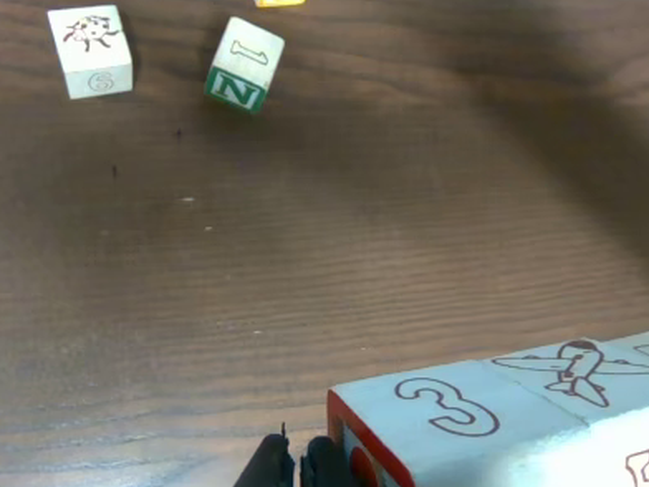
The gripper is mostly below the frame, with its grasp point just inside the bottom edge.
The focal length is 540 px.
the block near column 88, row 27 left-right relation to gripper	left
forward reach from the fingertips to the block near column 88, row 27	7.6 inches
